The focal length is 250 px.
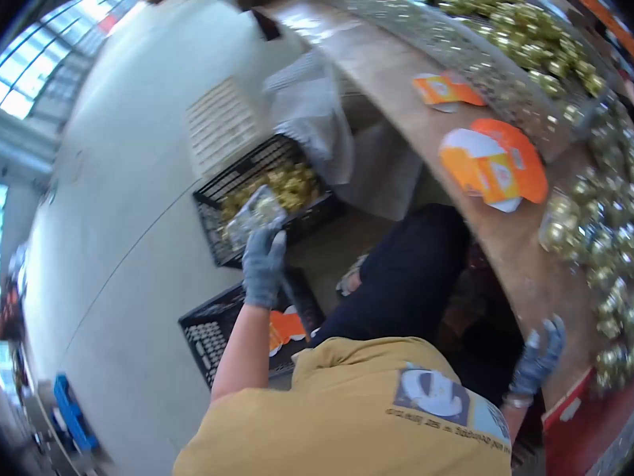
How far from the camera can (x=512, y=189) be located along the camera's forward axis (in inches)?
12.54

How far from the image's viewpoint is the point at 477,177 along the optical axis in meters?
0.335

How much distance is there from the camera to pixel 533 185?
312 mm

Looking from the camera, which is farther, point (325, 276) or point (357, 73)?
point (325, 276)

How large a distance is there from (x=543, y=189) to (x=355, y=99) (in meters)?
0.748

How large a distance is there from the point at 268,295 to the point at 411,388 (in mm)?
250

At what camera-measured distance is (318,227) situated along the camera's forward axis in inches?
36.42

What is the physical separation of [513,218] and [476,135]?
16.4 cm

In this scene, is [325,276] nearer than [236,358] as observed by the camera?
No

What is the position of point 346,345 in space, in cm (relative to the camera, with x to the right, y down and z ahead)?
(5.0, 18.4, 39.2)

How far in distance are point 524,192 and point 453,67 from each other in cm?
31.1

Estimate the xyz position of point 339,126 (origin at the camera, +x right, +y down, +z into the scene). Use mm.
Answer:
(80, -402, 816)

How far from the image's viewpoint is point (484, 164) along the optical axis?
32.8 centimetres

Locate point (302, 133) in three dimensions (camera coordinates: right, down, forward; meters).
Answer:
(-0.046, -0.325, 0.717)

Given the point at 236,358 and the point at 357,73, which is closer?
the point at 236,358

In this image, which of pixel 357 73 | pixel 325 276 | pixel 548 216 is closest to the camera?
pixel 548 216

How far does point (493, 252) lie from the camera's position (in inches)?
13.28

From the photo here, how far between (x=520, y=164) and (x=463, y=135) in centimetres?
12.2

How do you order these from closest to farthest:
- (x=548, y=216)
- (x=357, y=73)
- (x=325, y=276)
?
(x=548, y=216) → (x=357, y=73) → (x=325, y=276)

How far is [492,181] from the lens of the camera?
0.325 m

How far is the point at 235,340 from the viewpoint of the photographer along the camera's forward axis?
1.188 ft

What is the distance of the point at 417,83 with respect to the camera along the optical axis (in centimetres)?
40.2

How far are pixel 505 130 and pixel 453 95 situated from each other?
129 millimetres
